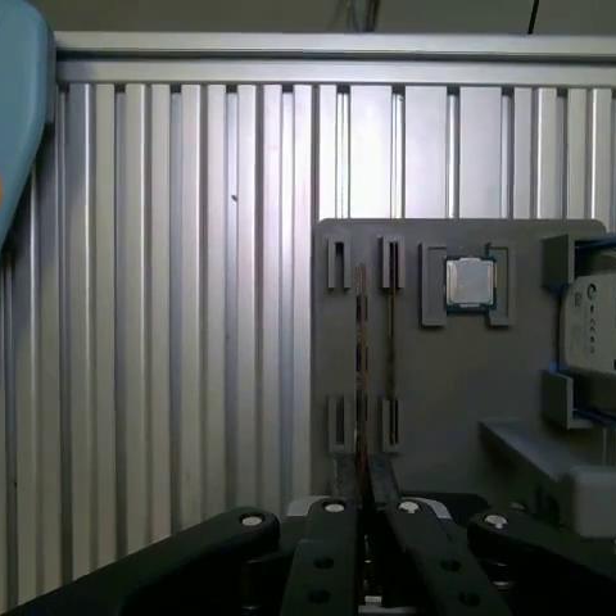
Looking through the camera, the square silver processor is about 34.4 centimeters away.
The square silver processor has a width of 3.4 centimeters.
